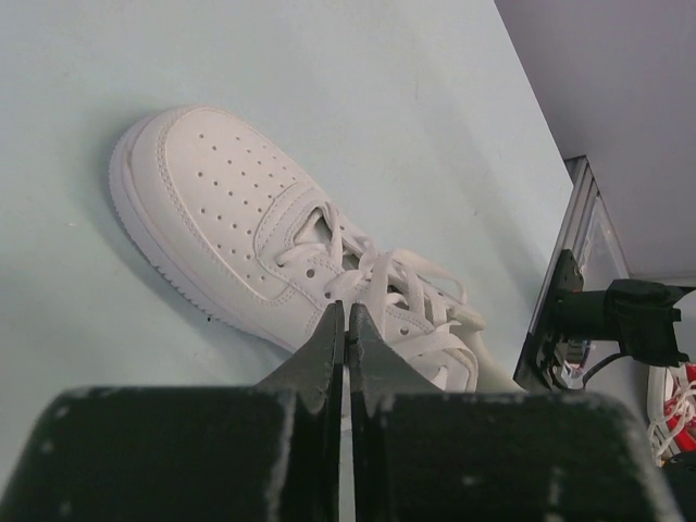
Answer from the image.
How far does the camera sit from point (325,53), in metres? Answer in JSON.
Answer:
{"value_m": 0.325}
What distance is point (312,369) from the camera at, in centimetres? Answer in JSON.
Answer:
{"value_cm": 8.9}
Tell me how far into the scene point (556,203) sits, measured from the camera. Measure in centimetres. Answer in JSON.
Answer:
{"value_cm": 61.1}
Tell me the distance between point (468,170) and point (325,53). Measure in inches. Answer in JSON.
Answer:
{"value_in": 7.9}
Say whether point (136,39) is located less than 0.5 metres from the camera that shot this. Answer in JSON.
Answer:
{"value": true}
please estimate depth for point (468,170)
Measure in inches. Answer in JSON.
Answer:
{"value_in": 17.7}
